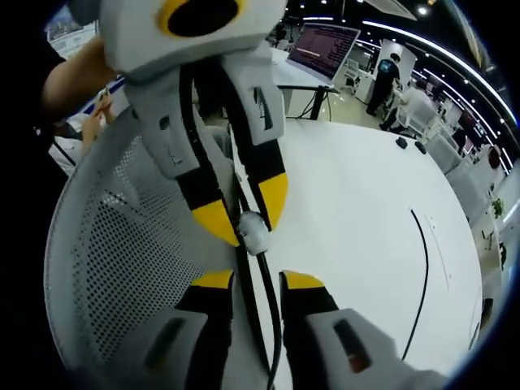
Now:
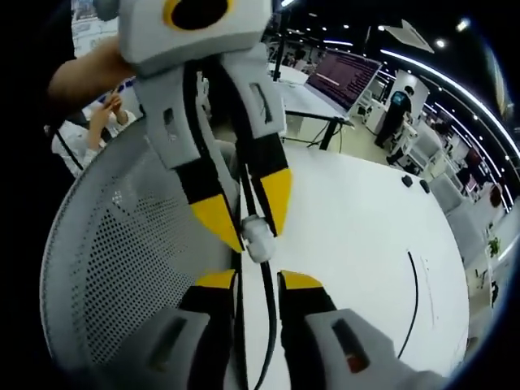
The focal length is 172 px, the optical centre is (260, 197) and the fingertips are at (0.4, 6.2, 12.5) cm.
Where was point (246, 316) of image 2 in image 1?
[256, 291]
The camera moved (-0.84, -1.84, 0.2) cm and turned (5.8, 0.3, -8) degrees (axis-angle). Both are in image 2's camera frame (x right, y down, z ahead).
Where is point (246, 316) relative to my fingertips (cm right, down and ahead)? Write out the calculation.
Match in image 1: (256, 291)
Lens distortion: too large to triangulate
Depth by eye ≈ 21.5 cm
Right of the camera ≈ -2.1 cm
Down from the camera ≈ 18.2 cm
Offset = (right, down, depth) - fingertips = (-2.1, 18.2, 21.5) - (0.4, 6.2, 12.5) = (-2.5, 12.0, 9.0) cm
Between the fingers? no
